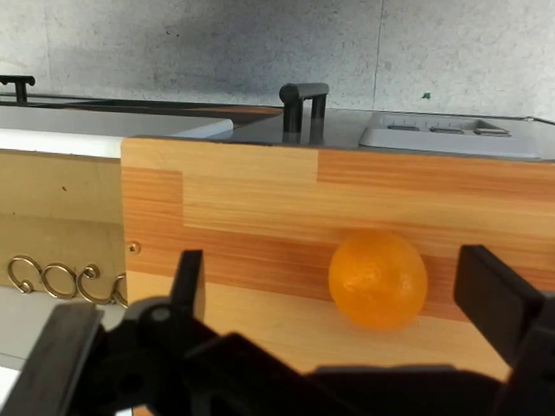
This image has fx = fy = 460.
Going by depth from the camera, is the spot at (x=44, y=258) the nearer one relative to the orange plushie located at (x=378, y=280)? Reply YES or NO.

NO

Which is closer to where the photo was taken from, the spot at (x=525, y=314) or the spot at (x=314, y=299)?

The spot at (x=525, y=314)

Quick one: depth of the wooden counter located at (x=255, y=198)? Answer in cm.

23.3cm

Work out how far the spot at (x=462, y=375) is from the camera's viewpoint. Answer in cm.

9.6cm

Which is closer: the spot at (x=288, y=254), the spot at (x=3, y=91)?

The spot at (x=288, y=254)

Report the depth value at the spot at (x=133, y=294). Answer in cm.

26.8cm

